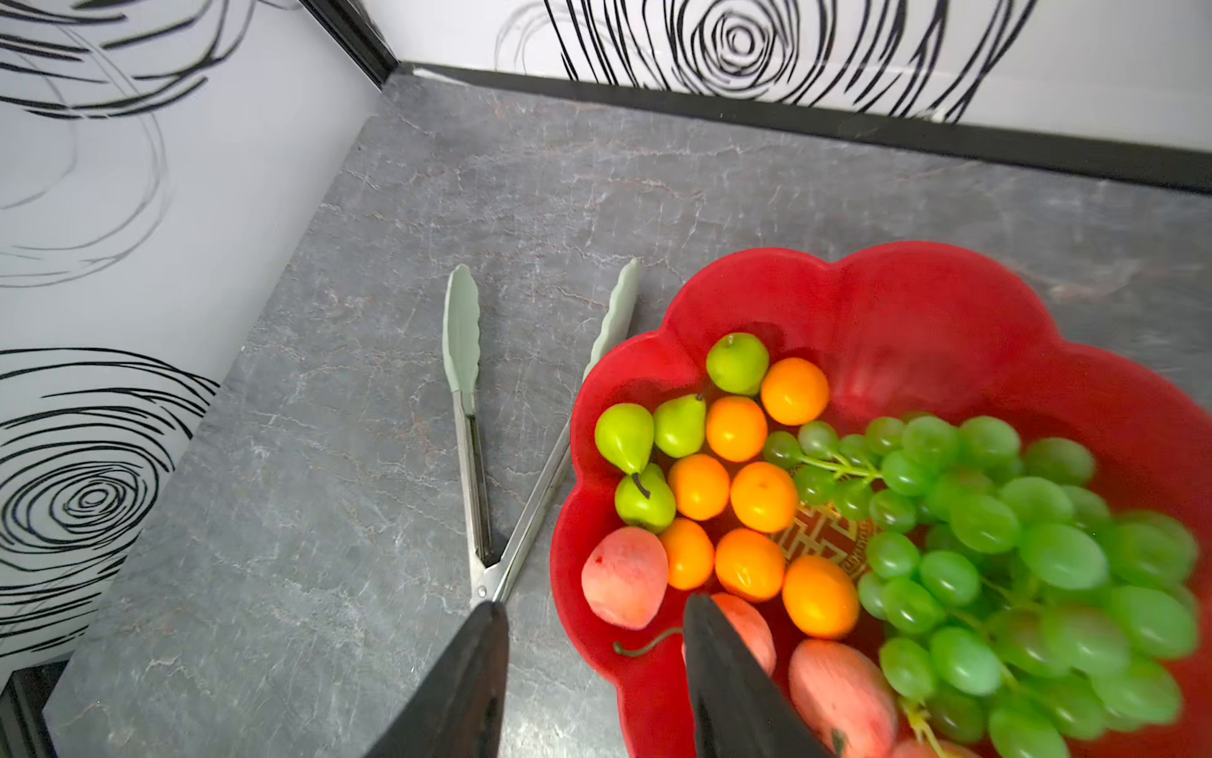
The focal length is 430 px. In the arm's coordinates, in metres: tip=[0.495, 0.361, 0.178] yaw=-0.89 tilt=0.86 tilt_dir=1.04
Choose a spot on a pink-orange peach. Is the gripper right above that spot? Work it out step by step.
Pink-orange peach: pixel (625, 575)
Going straight down, the gripper lands at: (689, 568)
Error right in the picture: about -0.023 m
Error up in the picture: about 0.000 m
Picture right, in the arm's axes = (cos(yaw), sin(yaw)) = (cos(-0.89), sin(-0.89)) = (0.629, -0.777)
Picture up, in the arm's axes = (-sin(yaw), cos(yaw)) = (0.777, 0.629)
Move = error right * picture right + error up * picture up = -0.023 * (0.629, -0.777) + 0.000 * (0.777, 0.629) = (-0.014, 0.018) m
New position = tip + move = (0.495, 0.361) + (-0.014, 0.018) = (0.481, 0.379) m
Distance to move = sqrt((-0.014)^2 + 0.018^2) = 0.023 m
Lined up (within 0.02 m)? 0.023 >= 0.02, so no
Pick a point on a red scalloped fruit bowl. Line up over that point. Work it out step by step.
Red scalloped fruit bowl: pixel (923, 330)
Going straight down, the gripper lands at: (689, 568)
Error right in the picture: about 0.117 m
Error up in the picture: about 0.100 m
Picture right, in the arm's axes = (cos(yaw), sin(yaw)) = (cos(-0.89), sin(-0.89)) = (0.629, -0.777)
Picture up, in the arm's axes = (-sin(yaw), cos(yaw)) = (0.777, 0.629)
Move = error right * picture right + error up * picture up = 0.117 * (0.629, -0.777) + 0.100 * (0.777, 0.629) = (0.151, -0.028) m
New position = tip + move = (0.495, 0.361) + (0.151, -0.028) = (0.646, 0.333) m
Distance to move = sqrt(0.151^2 + (-0.028)^2) = 0.154 m
Lined up to begin with (within 0.02 m)? 0.154 >= 0.02, so no
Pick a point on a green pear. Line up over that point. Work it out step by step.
Green pear: pixel (679, 419)
Going straight down, the gripper lands at: (689, 568)
Error right in the picture: about 0.001 m
Error up in the picture: about 0.070 m
Picture right, in the arm's axes = (cos(yaw), sin(yaw)) = (cos(-0.89), sin(-0.89)) = (0.629, -0.777)
Picture up, in the arm's axes = (-sin(yaw), cos(yaw)) = (0.777, 0.629)
Move = error right * picture right + error up * picture up = 0.001 * (0.629, -0.777) + 0.070 * (0.777, 0.629) = (0.055, 0.043) m
New position = tip + move = (0.495, 0.361) + (0.055, 0.043) = (0.550, 0.404) m
Distance to move = sqrt(0.055^2 + 0.043^2) = 0.070 m
Lined up to begin with (within 0.02 m)? 0.070 >= 0.02, so no
